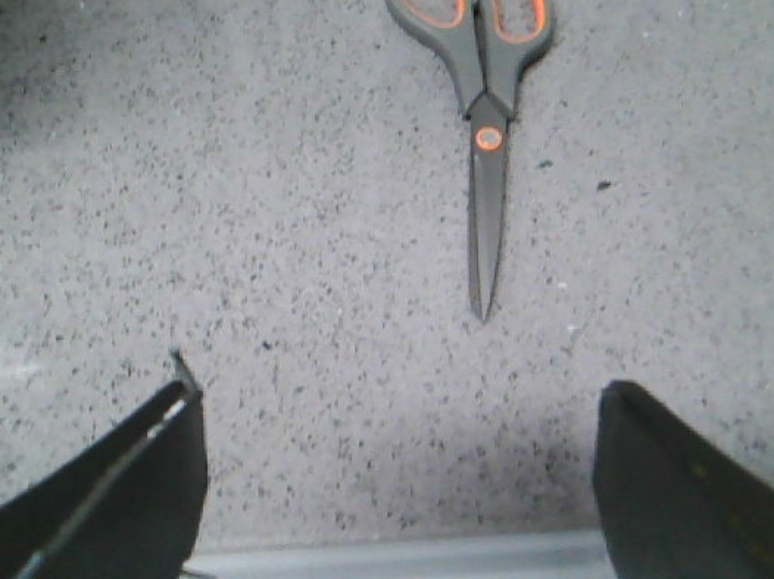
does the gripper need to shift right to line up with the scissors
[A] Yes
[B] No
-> [A]
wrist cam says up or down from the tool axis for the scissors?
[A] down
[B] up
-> [B]
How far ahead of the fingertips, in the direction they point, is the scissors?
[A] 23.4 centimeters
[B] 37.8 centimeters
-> [A]
